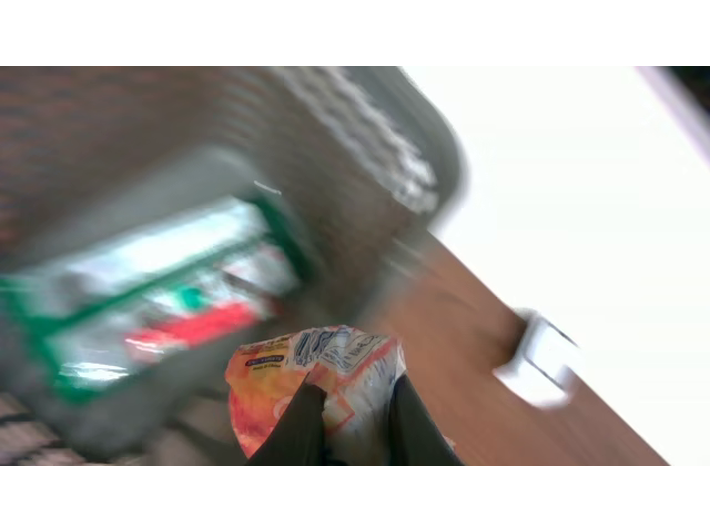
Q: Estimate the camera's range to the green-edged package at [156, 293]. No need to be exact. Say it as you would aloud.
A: Forty-one centimetres
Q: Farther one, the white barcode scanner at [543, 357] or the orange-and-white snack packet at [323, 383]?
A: The white barcode scanner
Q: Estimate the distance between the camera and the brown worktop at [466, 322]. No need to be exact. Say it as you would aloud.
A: Sixty-five centimetres
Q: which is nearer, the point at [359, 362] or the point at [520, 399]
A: The point at [359, 362]
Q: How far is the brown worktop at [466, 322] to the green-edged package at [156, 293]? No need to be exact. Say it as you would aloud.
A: Forty-nine centimetres
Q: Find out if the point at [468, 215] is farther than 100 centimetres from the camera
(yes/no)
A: No
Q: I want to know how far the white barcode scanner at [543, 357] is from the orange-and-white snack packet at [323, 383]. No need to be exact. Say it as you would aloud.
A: Sixty-three centimetres
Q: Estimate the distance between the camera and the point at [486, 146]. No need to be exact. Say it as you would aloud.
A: Fifty-two centimetres
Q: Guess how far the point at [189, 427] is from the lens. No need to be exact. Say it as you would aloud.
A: Thirty-nine centimetres
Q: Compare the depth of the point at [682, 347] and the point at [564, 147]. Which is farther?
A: The point at [682, 347]
